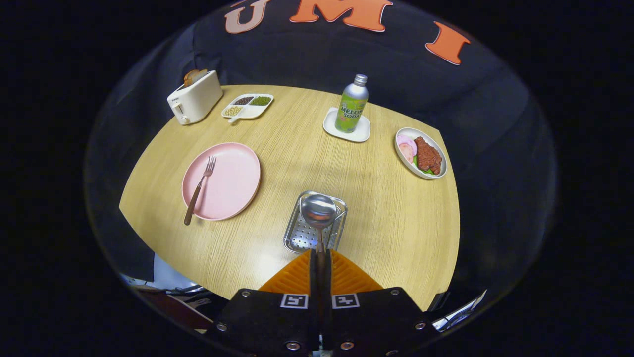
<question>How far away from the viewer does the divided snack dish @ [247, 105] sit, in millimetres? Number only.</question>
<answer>426</answer>
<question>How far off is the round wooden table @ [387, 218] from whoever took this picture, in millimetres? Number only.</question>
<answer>324</answer>
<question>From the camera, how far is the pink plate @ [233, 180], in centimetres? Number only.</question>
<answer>32.4</answer>
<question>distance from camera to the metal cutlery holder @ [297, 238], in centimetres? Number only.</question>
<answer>27.3</answer>
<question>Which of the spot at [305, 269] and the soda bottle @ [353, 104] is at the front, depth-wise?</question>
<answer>spot at [305, 269]</answer>
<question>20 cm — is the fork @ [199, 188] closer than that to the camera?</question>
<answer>No</answer>
